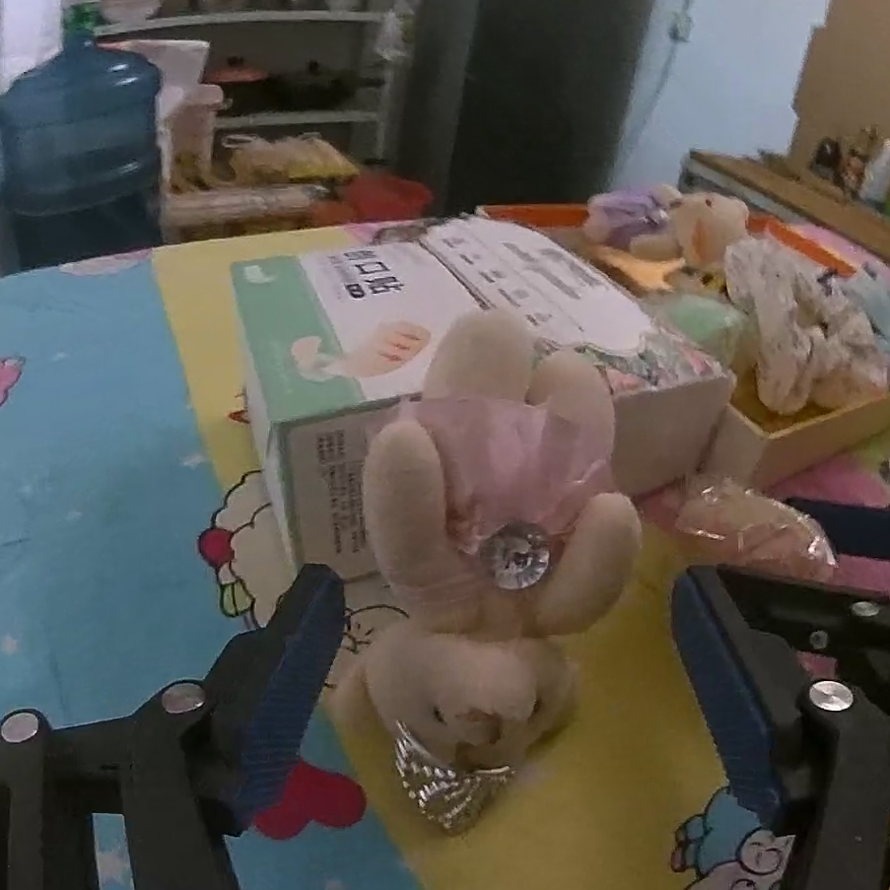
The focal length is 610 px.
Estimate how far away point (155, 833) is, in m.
0.047
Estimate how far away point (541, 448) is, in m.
0.128
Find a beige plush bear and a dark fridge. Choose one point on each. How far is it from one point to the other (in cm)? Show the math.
Beige plush bear: at (505, 543), depth ≈ 12.8 cm
Dark fridge: at (515, 94), depth ≈ 186.6 cm
Offset in the image plane ≈ 111.9 cm
Depth offset = 186.6 − 12.8 = 173.8 cm
Distance = √(offset in the image plane² + depth offset²) = √(111.9² + 173.8²) = 206.7 cm
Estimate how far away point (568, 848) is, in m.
0.121
